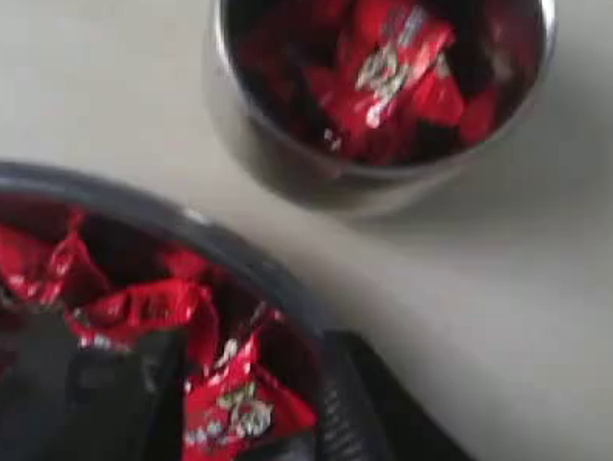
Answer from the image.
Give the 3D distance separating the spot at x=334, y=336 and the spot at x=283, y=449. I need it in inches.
3.8 inches.
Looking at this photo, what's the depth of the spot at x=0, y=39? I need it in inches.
8.2 inches.
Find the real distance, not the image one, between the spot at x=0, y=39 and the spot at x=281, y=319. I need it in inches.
4.4 inches.
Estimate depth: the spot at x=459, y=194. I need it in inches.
8.5 inches.
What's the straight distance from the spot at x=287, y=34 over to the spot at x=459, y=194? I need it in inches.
2.7 inches.
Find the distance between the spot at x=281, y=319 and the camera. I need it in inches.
7.1 inches.
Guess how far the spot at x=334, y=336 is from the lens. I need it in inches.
4.6 inches.
